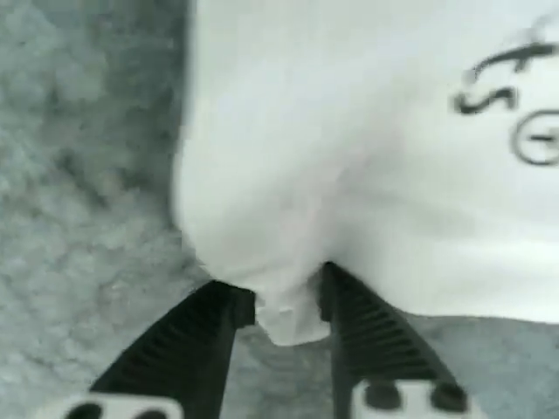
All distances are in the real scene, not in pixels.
> how far away is pixel (108,167) from pixel (348,277)
Roughly 70mm
> What distance separates pixel (348,277) from the camera?
Roughly 113mm
> Need to know the nearer one: pixel (122,323) or pixel (404,131).
Pixel (404,131)
> pixel (380,151) further from lens than pixel (554,397)
Nope
> how far is pixel (107,147) from pixel (554,397) in real life
Roughly 196mm
> From this vantage point, how far off is pixel (107,147)?
Roughly 94mm
